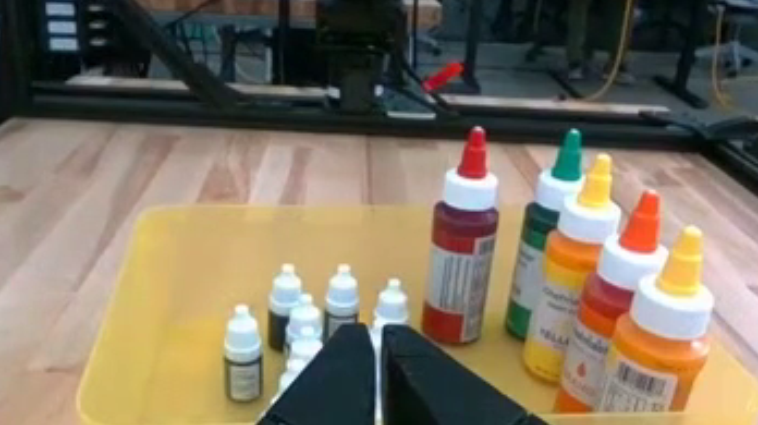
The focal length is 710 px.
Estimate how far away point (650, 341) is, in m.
0.268
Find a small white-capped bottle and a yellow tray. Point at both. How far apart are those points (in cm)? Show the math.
Small white-capped bottle: at (245, 341), depth ~ 33.8 cm
Yellow tray: at (210, 249), depth ~ 39.9 cm
Offset across the image ~ 5.0 cm
Depth offset = 39.9 - 33.8 = 6.1 cm
Straight-line distance = sqrt(offset across the image**2 + depth offset**2) = sqrt(5.0**2 + 6.1**2) = 7.9 cm
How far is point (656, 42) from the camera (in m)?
4.528
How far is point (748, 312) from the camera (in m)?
0.448
